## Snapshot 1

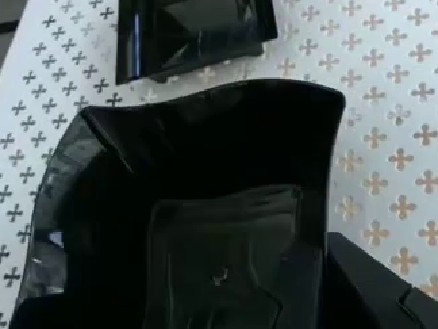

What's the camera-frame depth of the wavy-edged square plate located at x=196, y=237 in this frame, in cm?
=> 14.8cm
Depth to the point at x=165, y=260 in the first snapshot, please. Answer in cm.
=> 14.9cm
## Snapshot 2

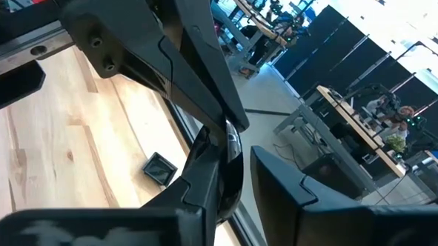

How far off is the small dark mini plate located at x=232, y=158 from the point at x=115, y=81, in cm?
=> 59.7cm
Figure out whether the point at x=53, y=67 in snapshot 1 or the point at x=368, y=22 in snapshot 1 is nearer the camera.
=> the point at x=368, y=22 in snapshot 1
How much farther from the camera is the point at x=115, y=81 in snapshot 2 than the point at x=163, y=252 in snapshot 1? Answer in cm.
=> 46.6cm
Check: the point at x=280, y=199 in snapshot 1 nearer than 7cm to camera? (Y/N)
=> N
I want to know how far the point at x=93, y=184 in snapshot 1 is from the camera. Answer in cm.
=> 14.5cm
